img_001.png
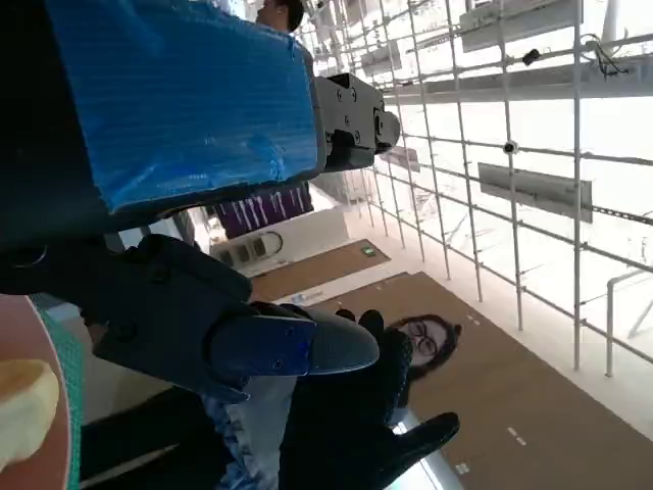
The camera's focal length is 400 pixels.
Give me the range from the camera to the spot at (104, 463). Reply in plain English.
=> Its depth is about 3.6 feet.
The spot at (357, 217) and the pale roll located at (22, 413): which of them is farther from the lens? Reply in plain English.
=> Looks like the spot at (357, 217).
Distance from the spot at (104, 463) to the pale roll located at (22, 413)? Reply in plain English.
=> It's about 3.6 feet.
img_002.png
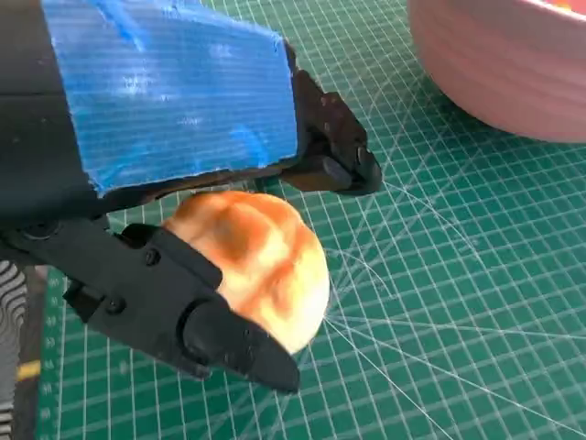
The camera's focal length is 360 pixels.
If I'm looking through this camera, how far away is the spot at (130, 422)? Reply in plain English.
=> The spot at (130, 422) sits about 0.5 feet away.
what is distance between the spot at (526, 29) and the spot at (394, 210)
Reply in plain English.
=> Somewhere around 0.3 feet.
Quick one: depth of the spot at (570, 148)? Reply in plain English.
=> Close to 0.7 feet.
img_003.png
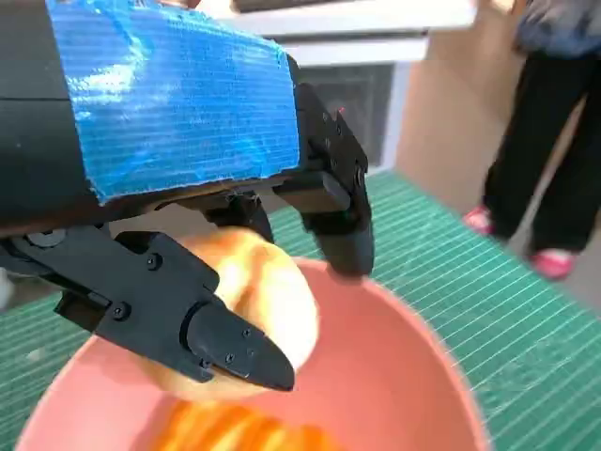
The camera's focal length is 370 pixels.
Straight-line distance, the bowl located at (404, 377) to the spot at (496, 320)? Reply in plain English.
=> My estimate is 0.5 feet.
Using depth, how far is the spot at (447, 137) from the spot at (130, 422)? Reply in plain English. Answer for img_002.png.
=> About 0.7 feet.
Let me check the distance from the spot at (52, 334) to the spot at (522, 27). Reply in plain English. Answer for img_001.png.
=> Roughly 9.7 feet.
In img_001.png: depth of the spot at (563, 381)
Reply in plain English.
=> The camera is 8.2 feet from the spot at (563, 381).
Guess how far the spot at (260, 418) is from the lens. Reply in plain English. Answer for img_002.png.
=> It's roughly 0.5 feet from the lens.
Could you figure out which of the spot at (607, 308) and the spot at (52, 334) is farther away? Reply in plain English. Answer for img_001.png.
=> The spot at (607, 308) is deeper.
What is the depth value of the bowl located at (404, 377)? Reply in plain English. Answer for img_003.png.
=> Estimated at 0.7 feet.
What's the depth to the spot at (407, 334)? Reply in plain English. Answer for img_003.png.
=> Somewhere near 0.7 feet.
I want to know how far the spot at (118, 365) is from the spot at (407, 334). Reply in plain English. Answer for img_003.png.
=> 0.5 feet
